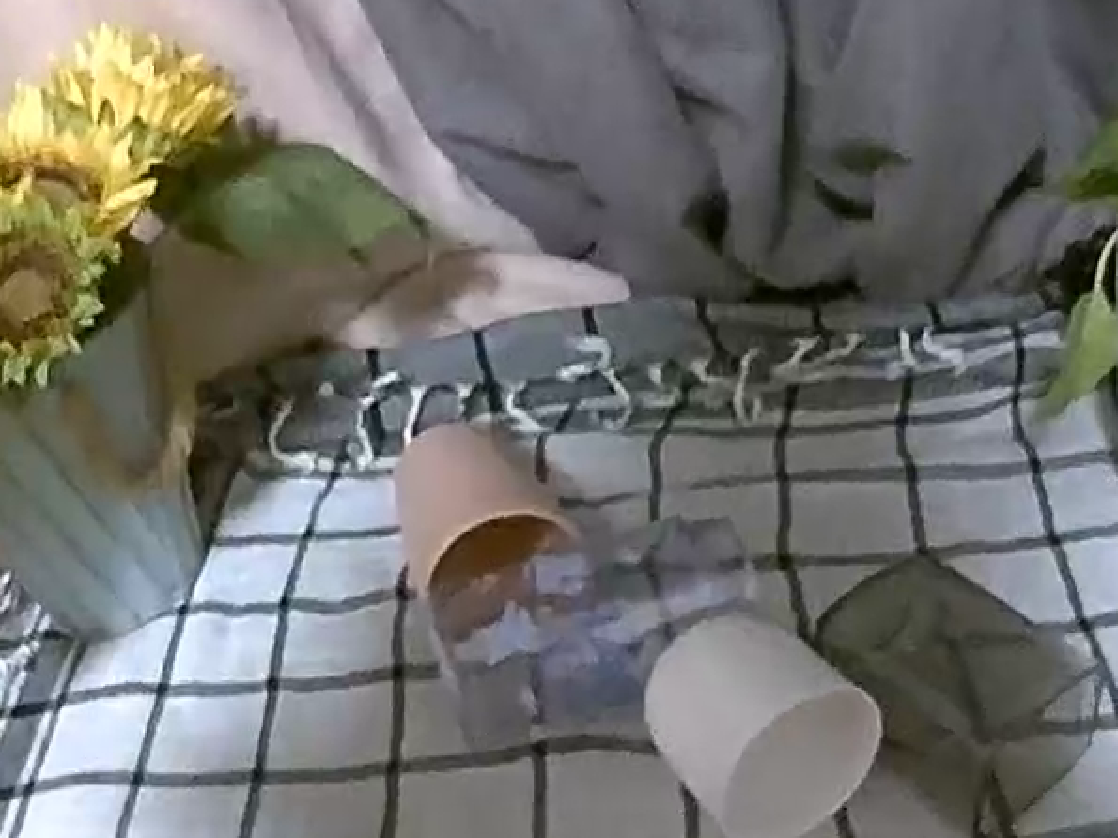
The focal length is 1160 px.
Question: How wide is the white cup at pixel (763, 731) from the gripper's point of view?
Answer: Probably around 8.5 cm.

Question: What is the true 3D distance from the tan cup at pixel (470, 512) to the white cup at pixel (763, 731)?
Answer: approx 16.4 cm

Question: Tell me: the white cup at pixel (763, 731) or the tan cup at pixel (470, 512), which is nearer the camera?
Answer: The white cup is closest.

